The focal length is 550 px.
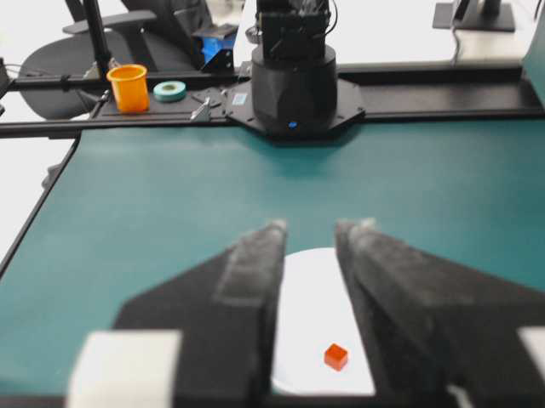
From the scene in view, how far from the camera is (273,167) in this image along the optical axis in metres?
0.71

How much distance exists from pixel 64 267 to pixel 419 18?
0.97 m

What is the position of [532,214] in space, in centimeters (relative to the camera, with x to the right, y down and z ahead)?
(29.5, 0.3, 61.9)

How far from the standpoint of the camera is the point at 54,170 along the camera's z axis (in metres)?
0.72

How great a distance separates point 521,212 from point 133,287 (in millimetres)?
432

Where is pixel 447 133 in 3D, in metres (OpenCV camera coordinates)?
(0.249, -0.110, 0.774)

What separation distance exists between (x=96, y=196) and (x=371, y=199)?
12.96 inches

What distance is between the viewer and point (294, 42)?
2.355ft

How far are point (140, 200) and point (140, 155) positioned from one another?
10.7cm

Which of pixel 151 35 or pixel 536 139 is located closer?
pixel 536 139

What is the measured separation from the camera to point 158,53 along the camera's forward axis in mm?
1814

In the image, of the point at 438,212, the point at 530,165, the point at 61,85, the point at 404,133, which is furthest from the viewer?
the point at 61,85

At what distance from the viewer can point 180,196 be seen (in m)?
0.66

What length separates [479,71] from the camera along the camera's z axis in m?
0.92

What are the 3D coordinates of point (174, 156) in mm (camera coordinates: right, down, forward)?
(-126, -74, 742)

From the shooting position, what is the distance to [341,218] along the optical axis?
0.62 meters

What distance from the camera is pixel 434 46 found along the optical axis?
1067mm

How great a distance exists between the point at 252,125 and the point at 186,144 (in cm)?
9.5

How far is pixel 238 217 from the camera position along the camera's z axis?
0.63 metres

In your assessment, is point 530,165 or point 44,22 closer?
point 530,165

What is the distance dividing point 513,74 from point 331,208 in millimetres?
490

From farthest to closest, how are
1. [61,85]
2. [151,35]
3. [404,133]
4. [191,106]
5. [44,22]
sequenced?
[44,22] > [151,35] > [61,85] > [191,106] > [404,133]

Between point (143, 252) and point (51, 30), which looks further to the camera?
point (51, 30)
